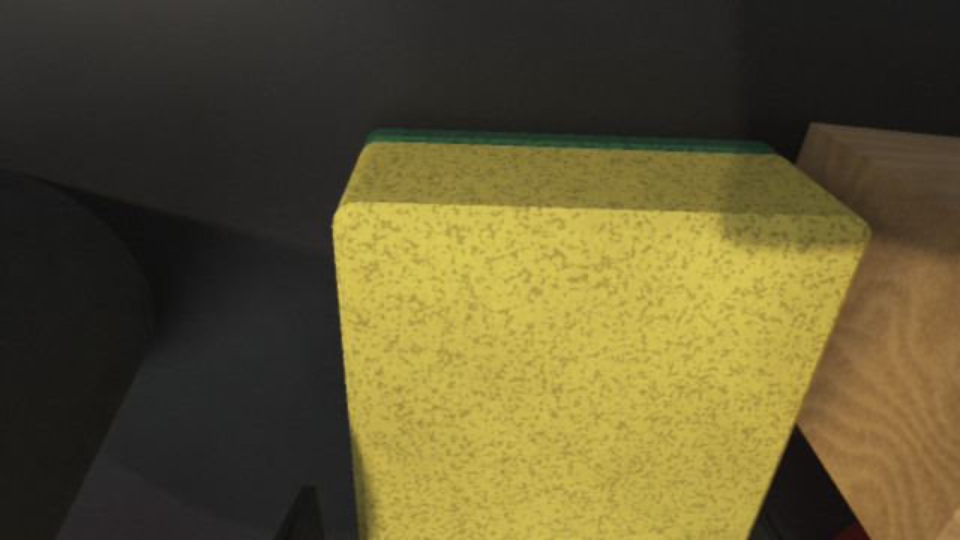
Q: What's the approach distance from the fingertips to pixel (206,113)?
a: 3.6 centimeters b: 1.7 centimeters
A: b
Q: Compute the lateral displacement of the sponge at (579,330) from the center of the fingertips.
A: 0.5 centimeters to the right
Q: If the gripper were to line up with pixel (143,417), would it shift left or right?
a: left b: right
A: a
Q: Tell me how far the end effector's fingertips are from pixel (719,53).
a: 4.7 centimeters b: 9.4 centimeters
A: b
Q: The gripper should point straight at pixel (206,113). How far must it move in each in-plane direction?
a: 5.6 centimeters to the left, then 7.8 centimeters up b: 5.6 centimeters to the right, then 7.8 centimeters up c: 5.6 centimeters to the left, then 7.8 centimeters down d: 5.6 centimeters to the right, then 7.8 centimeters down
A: a
